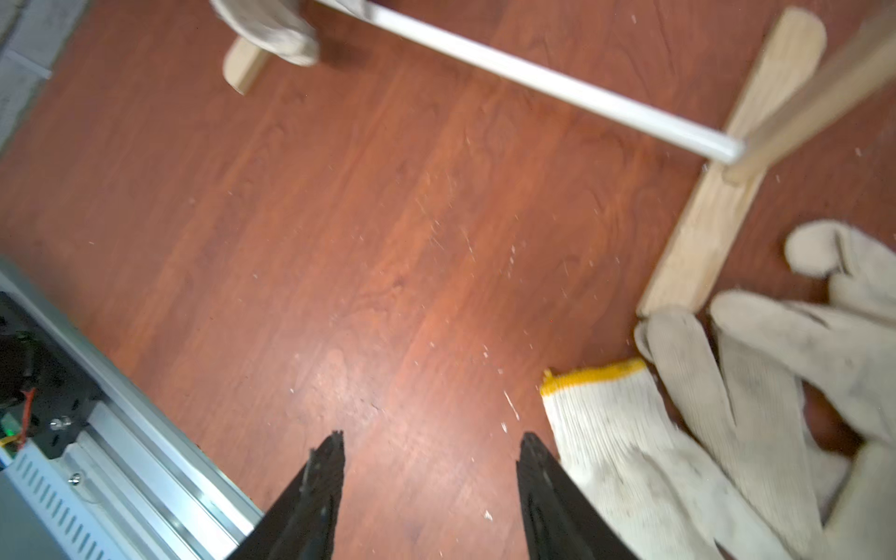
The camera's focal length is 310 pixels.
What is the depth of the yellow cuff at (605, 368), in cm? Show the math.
Real size ≈ 6.6 cm
Edges: (541, 384), (643, 360)
Apparent size = sqrt((643 - 541)^2 + (384 - 360)^2) = 105 px
Distance = focal length * real size / apparent size = 310 * 6.6 / 105 = 19.5 cm
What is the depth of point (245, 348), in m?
0.280
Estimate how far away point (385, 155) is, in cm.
27.7
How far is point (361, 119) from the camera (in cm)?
28.7
